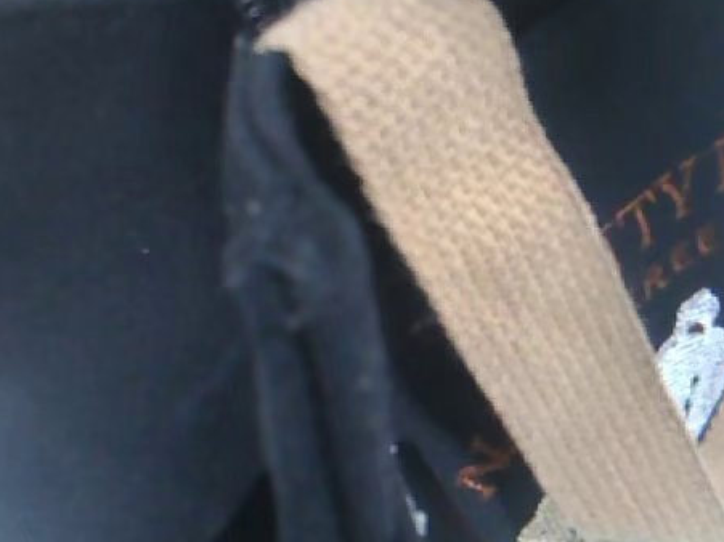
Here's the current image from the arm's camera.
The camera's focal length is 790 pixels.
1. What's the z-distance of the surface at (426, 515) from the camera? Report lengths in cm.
About 9 centimeters from the camera.
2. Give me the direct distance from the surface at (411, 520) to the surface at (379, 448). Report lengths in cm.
Around 1 centimeter.
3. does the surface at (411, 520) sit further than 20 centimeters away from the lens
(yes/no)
no
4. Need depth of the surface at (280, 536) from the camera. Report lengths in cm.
Somewhere near 9 centimeters.
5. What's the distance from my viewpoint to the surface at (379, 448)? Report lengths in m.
Approximately 0.10 meters.
